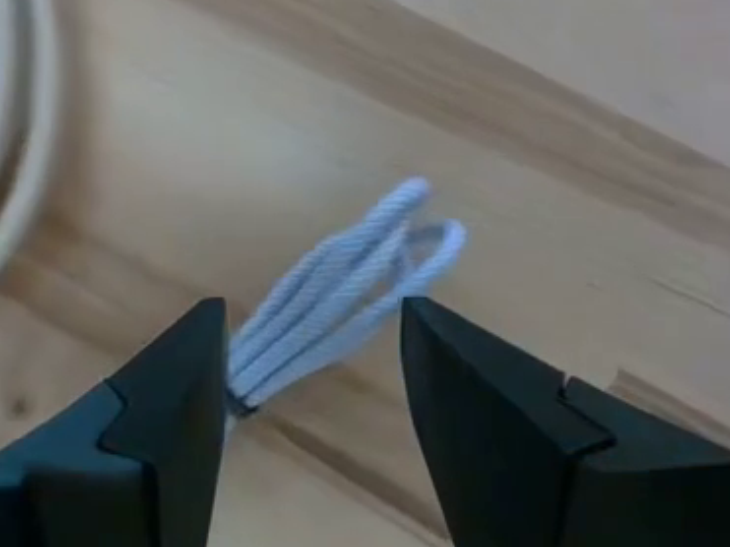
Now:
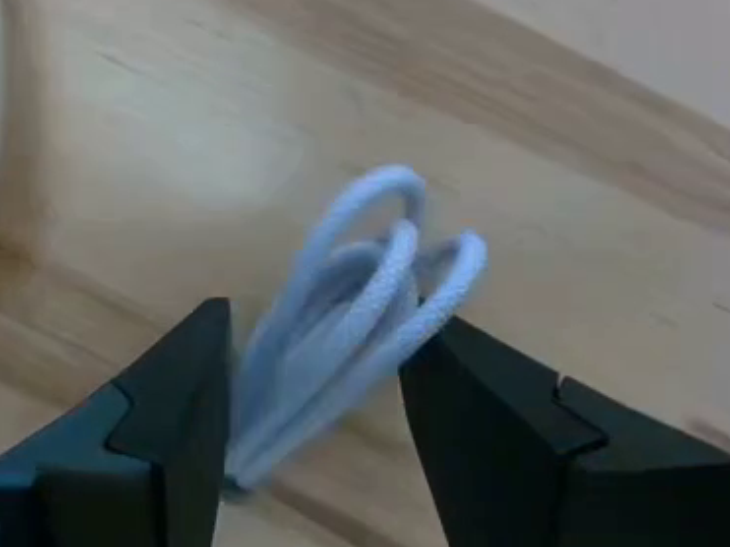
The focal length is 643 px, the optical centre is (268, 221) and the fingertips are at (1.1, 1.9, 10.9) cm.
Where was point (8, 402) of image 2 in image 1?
[62, 345]
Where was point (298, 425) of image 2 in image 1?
[290, 369]
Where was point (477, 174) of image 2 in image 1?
[444, 167]
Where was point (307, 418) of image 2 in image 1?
[298, 364]
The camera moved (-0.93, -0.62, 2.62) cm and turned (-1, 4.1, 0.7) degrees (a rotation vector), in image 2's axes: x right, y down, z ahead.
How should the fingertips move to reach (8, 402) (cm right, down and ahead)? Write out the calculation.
In image 1: (62, 345)
Lens distortion: small
Corrected for the turn = (62, 345) rotated by (1, -4.1, -0.7) degrees = (12, 339)
Shift in y = 339 − 402 = -63 px
Pixels from centre = 339 − 221 = 118 px
Depth = (focal length × move down − pixels from centre × move ahead) / shift = (643 × (-0.62) − 118 × 2.62) / (-63) = (-398.66 − 309.16) / (-63) = -707.82 / (-63) = 11.2 cm
Right of the camera = (x − centre x) × depth / focal length = (8 − 268) × 11.2 / 643 = -4.5 cm
Down from the camera = (y − centre y) × depth / focal length = (402 − 221) × 11.2 / 643 = 3.2 cm
Offset = (right, down, depth) − fingertips = (-4.5, 3.2, 11.2) − (1.1, 1.9, 10.9) = (-5.6, 1.3, 0.3) cm
Is that point where the fingertips would close? no
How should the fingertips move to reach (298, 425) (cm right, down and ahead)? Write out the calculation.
In image 1: (290, 369)
Lens distortion: small
Corrected for the turn = (290, 369) rotated by (1, -4.1, -0.7) degrees = (246, 357)
Shift in y = 357 − 425 = -68 px
Pixels from centre = 357 − 221 = 136 px
Depth = (focal length × move down − pixels from centre × move ahead) / shift = (643 × (-0.62) − 136 × 2.62) / (-68) = (-398.66 − 356.32) / (-68) = -754.98 / (-68) = 11.1 cm
Right of the camera = (x − centre x) × depth / focal length = (298 − 268) × 11.1 / 643 = 0.5 cm
Down from the camera = (y − centre y) × depth / focal length = (425 − 221) × 11.1 / 643 = 3.5 cm
Offset = (right, down, depth) − fingertips = (0.5, 3.5, 11.1) − (1.1, 1.9, 10.9) = (-0.6, 1.6, 0.2) cm
Is that point where the fingertips would close? maybe
